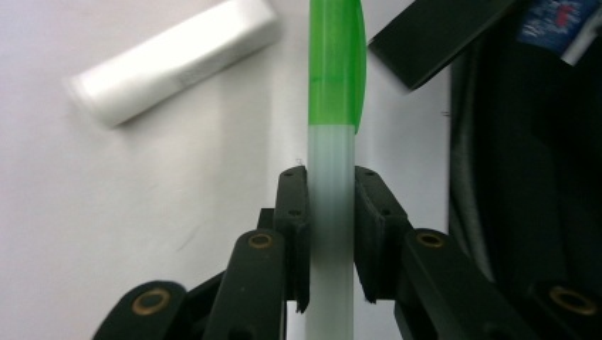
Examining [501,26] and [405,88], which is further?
[501,26]

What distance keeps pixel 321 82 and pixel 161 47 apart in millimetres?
80

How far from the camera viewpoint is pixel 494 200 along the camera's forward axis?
0.222 metres

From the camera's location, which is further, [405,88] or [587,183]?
[587,183]

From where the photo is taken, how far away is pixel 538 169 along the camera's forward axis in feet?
0.717

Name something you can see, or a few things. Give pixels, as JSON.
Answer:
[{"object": "green-capped marker", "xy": [330, 184]}]

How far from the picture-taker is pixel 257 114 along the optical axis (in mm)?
151

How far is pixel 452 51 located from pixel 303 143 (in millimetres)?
75

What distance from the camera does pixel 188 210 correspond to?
14.2cm

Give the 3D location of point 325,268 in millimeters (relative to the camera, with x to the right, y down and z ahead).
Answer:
(7, 27, 86)

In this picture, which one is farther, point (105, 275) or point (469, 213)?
point (469, 213)

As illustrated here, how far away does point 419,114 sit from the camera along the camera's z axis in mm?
160

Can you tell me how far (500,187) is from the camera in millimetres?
222

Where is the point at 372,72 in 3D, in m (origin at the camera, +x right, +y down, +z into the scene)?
(0.037, -0.051, 0.160)

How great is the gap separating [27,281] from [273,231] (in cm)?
12.9

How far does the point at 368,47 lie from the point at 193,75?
8.0cm

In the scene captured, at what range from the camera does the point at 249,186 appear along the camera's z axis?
0.480 ft

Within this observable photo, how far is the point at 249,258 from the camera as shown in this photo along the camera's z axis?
2.55 inches
